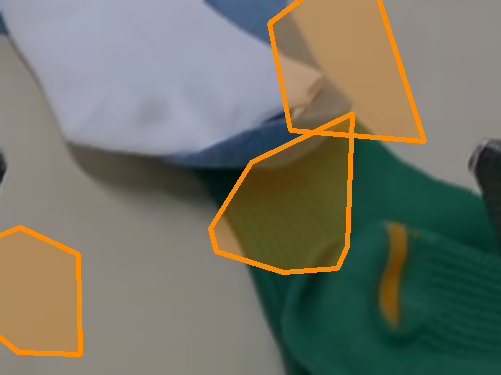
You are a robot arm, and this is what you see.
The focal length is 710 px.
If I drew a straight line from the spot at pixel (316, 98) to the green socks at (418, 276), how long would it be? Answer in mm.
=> about 71 millimeters
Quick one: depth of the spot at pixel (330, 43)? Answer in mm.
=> about 317 millimeters
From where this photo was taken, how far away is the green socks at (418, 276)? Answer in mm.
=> about 212 millimeters
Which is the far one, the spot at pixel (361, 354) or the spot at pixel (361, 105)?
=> the spot at pixel (361, 105)
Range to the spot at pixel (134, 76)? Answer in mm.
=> about 258 millimeters
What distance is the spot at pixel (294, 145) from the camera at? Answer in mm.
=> about 227 millimeters
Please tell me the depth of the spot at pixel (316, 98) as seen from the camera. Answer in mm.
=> about 248 millimeters
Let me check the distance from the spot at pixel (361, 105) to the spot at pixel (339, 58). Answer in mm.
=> about 30 millimeters
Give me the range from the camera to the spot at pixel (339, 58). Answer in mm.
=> about 309 millimeters
